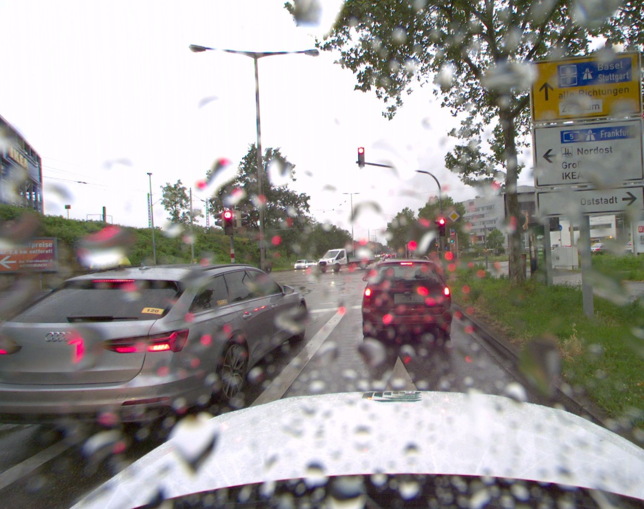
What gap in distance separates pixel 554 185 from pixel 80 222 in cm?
4648

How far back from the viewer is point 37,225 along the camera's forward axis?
34.9 m

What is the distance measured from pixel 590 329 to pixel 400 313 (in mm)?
3225

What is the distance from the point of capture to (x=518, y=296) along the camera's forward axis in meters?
7.87

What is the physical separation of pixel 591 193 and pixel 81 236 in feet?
131

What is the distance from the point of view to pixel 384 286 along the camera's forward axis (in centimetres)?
609

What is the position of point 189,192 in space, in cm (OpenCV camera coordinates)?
(-1440, -699, 4442)

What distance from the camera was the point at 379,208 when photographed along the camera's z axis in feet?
20.9

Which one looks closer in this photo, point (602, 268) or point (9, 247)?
point (602, 268)

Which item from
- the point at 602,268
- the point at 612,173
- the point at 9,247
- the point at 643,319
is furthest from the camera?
the point at 9,247

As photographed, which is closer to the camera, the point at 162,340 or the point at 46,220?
the point at 162,340

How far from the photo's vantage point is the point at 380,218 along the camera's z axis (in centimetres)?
619

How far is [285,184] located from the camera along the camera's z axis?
7125 centimetres

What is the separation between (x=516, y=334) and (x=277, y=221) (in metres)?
58.0

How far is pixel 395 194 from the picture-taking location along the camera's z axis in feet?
54.3

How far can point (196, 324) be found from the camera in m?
3.54

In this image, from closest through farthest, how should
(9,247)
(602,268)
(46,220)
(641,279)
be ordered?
(641,279) < (602,268) < (9,247) < (46,220)

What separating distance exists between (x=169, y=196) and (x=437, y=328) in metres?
48.9

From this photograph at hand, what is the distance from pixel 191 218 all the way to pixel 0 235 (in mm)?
15122

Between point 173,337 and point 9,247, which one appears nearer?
point 173,337

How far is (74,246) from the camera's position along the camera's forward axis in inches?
1402

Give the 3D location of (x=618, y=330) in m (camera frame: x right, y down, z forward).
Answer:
(4.63, 1.18, 4.87)

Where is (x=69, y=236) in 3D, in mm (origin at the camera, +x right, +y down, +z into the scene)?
(-21218, -1559, 35898)
